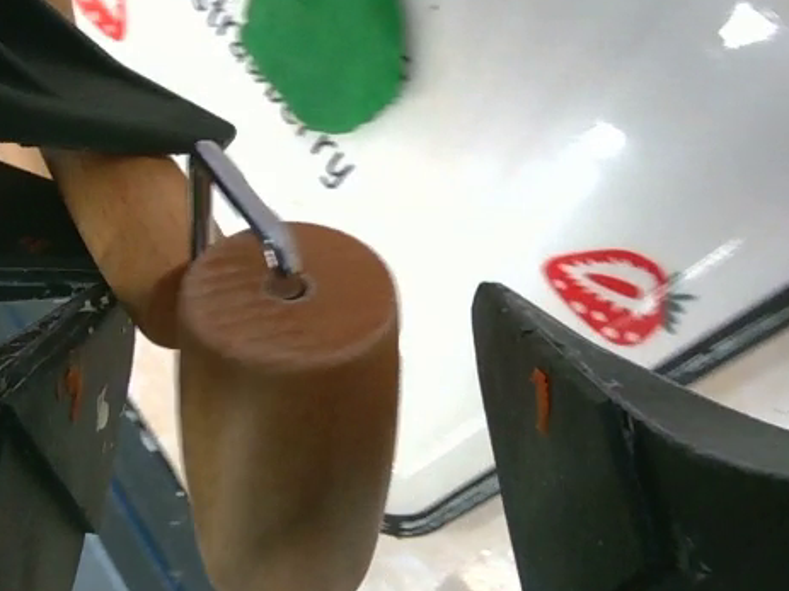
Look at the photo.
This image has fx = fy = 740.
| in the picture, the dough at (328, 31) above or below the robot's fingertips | above |
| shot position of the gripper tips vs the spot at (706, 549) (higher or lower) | higher |
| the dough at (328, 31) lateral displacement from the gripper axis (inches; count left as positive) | -0.3 |
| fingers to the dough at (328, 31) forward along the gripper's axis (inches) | 5.7 |
